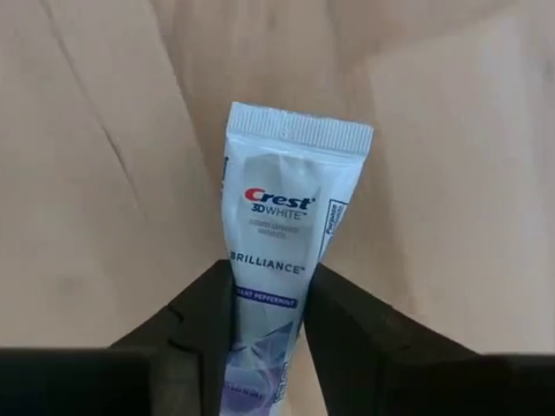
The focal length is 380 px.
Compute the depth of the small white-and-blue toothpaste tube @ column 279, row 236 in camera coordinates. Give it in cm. Maybe 9.0 cm.
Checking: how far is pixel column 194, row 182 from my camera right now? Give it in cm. Roughly 11.5 cm.
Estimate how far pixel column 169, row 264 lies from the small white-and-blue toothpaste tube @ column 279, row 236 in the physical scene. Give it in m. It comes to 0.050 m.
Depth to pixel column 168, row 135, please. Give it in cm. 11.1 cm, roughly.
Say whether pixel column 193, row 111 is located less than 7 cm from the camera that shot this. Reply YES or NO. NO.
